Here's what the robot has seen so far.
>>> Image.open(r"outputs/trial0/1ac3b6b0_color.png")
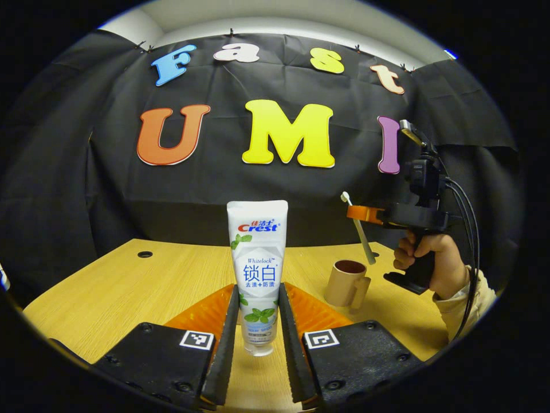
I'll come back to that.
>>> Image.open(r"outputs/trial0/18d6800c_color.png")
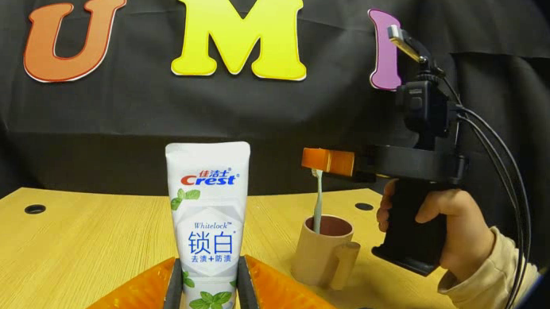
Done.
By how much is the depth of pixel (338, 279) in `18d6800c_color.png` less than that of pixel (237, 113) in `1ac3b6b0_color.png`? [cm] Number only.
29.6
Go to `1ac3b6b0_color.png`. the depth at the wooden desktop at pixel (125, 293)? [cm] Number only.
25.3
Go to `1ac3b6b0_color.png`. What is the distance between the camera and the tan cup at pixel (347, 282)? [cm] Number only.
30.1
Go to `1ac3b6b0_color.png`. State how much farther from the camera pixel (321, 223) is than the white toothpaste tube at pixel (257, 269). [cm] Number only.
58.5
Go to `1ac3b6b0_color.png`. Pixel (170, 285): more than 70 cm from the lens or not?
No.
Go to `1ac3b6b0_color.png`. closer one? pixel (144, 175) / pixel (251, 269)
pixel (251, 269)
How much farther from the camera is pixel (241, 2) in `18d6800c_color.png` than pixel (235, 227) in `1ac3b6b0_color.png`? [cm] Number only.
45.7
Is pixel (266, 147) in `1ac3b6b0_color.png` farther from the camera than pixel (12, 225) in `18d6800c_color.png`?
Yes.
